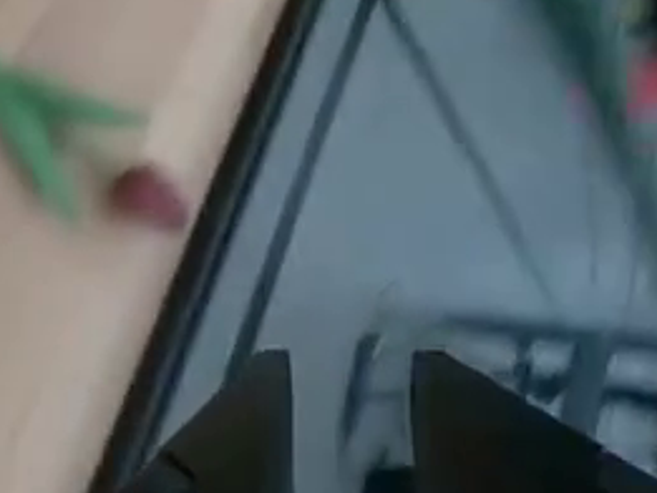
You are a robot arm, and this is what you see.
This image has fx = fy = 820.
<question>Can you estimate how far the point at (76, 111) is from the point at (41, 41), in meters?</question>
<answer>0.04 meters</answer>
<question>does the point at (466, 49) exceed 1.3 meters in distance from the camera</question>
<answer>yes</answer>
<question>Is it more than 0.1 meters from the camera to the point at (582, 474)?</question>
<answer>no</answer>
<question>how far away is the point at (41, 41) from the camera in this shot
Measure in meters.</question>
<answer>0.41 meters</answer>
<question>need distance the point at (356, 111) to the point at (482, 119)
Measure in meters.</question>
<answer>0.93 meters</answer>
<question>From this vantage point, how far off is the point at (356, 111), in meters?</question>
<answer>2.41 meters</answer>
<question>Compute the depth of the point at (76, 111) in camera coordinates. Measure in meters.</question>
<answer>0.42 meters</answer>
<question>Can you tell how far the point at (436, 147) is from the camera, in meters?</question>
<answer>2.88 meters</answer>
